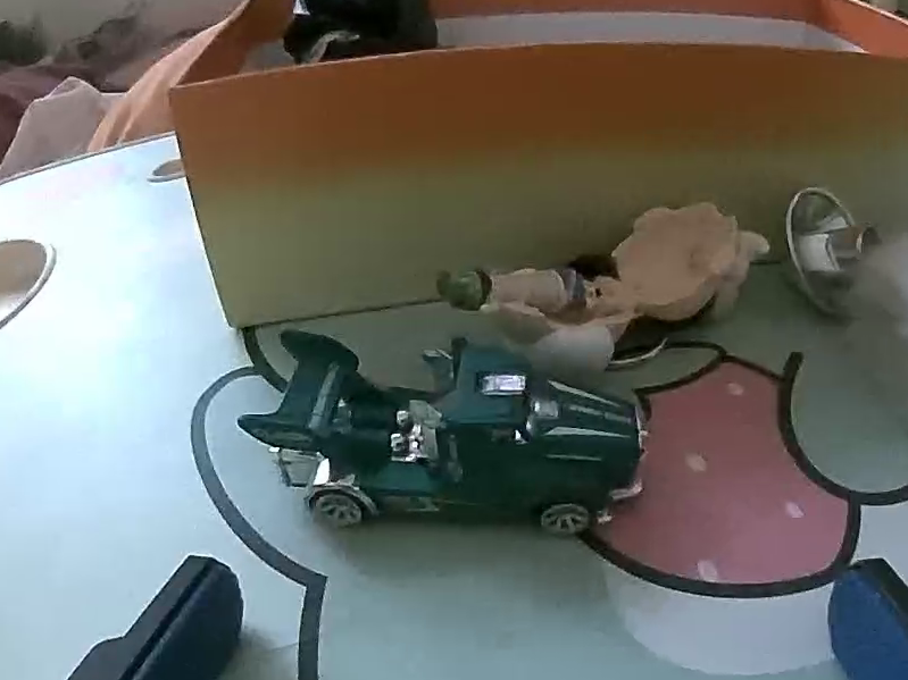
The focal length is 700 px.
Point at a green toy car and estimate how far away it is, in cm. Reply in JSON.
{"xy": [500, 439], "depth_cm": 11.9}
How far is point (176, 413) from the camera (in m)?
0.151
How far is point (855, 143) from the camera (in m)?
0.172
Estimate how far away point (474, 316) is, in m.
0.180
